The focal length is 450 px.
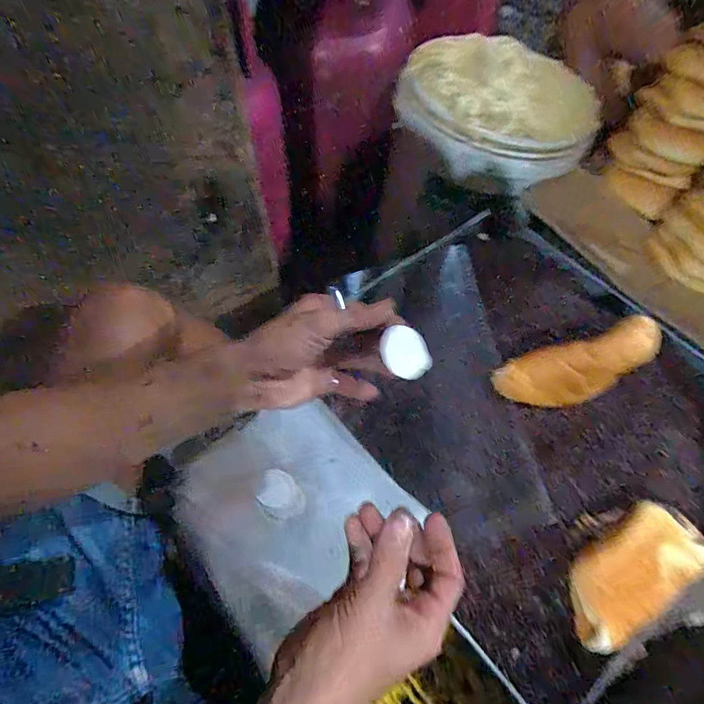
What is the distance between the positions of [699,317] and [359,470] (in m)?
0.51

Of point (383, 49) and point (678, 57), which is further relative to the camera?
point (383, 49)

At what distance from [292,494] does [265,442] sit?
61mm

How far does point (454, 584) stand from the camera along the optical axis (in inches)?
12.00

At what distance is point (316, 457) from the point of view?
1.606ft

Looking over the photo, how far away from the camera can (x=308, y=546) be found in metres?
0.48

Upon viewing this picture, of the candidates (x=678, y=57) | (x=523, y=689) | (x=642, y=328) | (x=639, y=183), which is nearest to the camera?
(x=523, y=689)

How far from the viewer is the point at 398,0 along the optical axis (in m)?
0.63

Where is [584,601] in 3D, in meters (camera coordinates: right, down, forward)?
(0.217, 0.232, 0.431)

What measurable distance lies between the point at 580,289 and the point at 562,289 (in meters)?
0.02

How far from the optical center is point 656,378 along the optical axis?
56.9cm

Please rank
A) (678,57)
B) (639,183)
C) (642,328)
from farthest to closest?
(639,183)
(678,57)
(642,328)

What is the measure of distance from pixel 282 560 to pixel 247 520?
2.20 inches

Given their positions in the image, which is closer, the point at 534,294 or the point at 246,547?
the point at 246,547

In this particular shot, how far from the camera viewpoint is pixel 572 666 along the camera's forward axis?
1.360 ft

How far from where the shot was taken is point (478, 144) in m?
0.65

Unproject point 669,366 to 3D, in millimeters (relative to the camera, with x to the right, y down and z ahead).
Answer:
(387, 17, 561)

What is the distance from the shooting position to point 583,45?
672 mm

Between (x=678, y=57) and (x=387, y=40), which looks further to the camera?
(x=387, y=40)

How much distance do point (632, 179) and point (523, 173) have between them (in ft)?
0.52

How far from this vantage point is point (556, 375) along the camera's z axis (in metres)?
0.49

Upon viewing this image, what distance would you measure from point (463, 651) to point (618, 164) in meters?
0.67

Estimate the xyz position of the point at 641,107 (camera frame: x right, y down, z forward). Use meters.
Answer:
(0.392, -0.332, 0.617)
